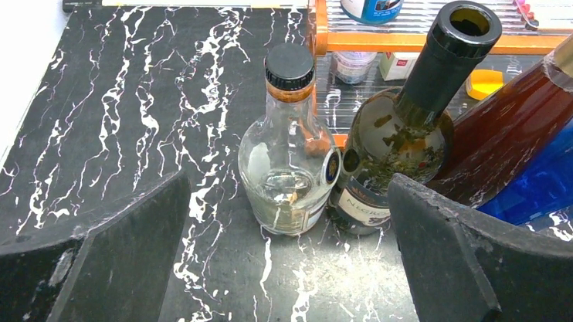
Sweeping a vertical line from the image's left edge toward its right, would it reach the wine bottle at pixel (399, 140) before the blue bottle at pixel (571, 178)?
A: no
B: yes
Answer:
B
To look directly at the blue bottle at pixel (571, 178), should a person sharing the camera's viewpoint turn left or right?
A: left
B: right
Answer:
B
